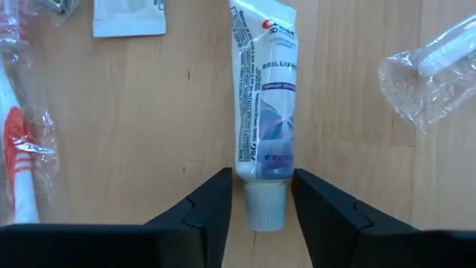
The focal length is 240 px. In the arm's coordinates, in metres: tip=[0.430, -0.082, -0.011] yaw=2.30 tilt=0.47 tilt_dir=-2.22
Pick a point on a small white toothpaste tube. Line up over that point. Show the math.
Small white toothpaste tube: at (264, 112)
Spot straight below the gripper: (262, 178)
Gap right in the image ~ 0.001 m
Gap up in the image ~ 0.024 m
Image right, in the arm's axes = (cos(yaw), sin(yaw)) = (cos(2.30), sin(2.30)) = (-0.666, 0.746)
Image up, in the arm's axes = (-sin(yaw), cos(yaw)) = (-0.746, -0.666)
Move = gap right * image right + gap up * image up = 0.001 * (-0.666, 0.746) + 0.024 * (-0.746, -0.666) = (-0.019, -0.015) m
Target = tip + move = (0.430, -0.082) + (-0.019, -0.015) = (0.411, -0.097) m
Distance to move = sqrt((-0.019)**2 + (-0.015)**2) = 0.024 m
Lined up before moving (within 0.02 m)? 0.024 >= 0.02, so no
